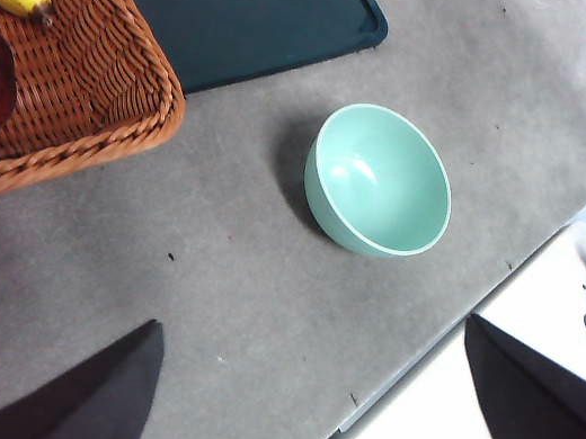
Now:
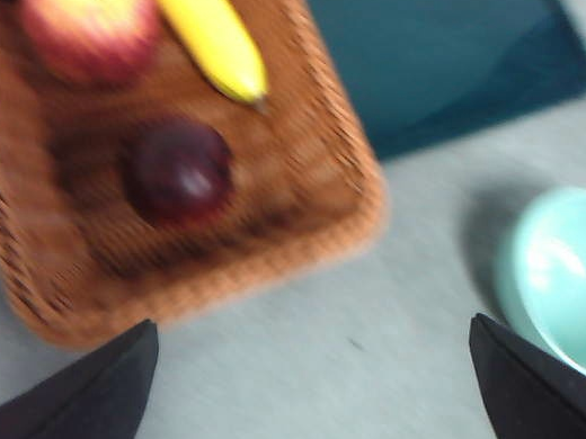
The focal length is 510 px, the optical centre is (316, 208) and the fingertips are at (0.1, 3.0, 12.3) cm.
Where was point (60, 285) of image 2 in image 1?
out of view
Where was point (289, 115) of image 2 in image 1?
[80, 30]
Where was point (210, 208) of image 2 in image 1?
out of view
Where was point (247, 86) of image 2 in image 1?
out of view
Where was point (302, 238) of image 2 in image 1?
[98, 136]
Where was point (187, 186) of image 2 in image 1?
out of view
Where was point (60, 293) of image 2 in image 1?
out of view
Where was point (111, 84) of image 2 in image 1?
out of view
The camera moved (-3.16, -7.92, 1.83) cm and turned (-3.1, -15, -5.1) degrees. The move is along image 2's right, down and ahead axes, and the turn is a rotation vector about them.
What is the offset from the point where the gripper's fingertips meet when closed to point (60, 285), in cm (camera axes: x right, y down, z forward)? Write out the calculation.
Match in image 1: out of view, so can't triangulate
Estimated depth: about 24.5 cm
Right of the camera = (x - centre x) * depth / focal length = (60 - 316) * 24.5 / 510 = -12.3 cm
Down from the camera = (y - centre y) * depth / focal length = (285 - 208) * 24.5 / 510 = 3.7 cm
Offset = (right, down, depth) - fingertips = (-12.3, 3.7, 24.5) - (0.1, 3.0, 12.3) = (-12.4, 0.7, 12.2) cm
If I closed now, would that point be between the fingertips? no
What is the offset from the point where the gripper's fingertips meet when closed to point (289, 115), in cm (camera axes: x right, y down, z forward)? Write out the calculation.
Match in image 1: (80, 30)
Lens distortion: small
Without the rotation = (80, 30) rotated by (3.1, 15, 5.1) degrees = (241, 0)
Shift in y = 0 - 115 = -115 px
Pixels from centre = 0 - 208 = -208 px
Depth = (focal length * move down - pixels from centre * move ahead) / shift = (510 * (-7.92) - (-208) * 1.83) / (-115) = (-4039.2 - (-380.64)) / (-115) = -3658.56 / (-115) = 31.8 cm
Right of the camera = (x - centre x) * depth / focal length = (289 - 316) * 31.8 / 510 = -1.7 cm
Down from the camera = (y - centre y) * depth / focal length = (115 - 208) * 31.8 / 510 = -5.8 cm
Offset = (right, down, depth) - fingertips = (-1.7, -5.8, 31.8) - (0.1, 3.0, 12.3) = (-1.8, -8.8, 19.5) cm
If I closed now, would that point be between the fingertips? no
